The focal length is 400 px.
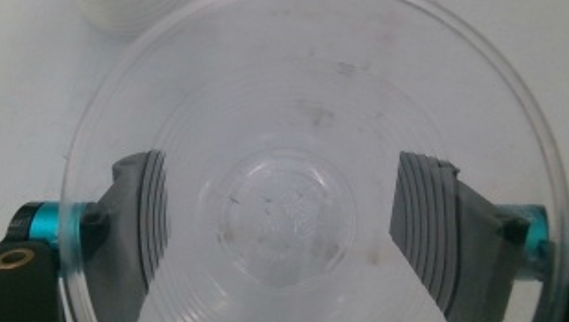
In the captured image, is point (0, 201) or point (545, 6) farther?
point (545, 6)

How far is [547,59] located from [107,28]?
229 mm

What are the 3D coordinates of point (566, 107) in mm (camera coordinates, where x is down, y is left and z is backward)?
(-26, -137, -209)

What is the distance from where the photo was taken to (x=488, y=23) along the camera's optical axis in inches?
8.78

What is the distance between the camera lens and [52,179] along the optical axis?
19.7 cm

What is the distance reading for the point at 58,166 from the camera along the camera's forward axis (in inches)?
7.86

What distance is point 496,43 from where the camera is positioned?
21.9 cm

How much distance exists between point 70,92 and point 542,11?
0.839 ft

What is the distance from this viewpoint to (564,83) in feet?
0.699

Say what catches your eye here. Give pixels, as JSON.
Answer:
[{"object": "clear round plastic cup", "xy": [315, 203]}]

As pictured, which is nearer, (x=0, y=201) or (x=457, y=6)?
(x=0, y=201)

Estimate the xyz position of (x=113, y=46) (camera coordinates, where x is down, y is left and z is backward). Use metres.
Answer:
(-0.065, 0.097, -0.220)

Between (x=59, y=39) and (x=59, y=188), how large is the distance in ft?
0.295

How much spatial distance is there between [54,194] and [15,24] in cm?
11.1

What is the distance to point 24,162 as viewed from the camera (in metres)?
0.200

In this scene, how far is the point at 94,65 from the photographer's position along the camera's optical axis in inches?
8.53

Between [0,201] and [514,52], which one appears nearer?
[0,201]

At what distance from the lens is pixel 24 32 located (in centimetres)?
22.3
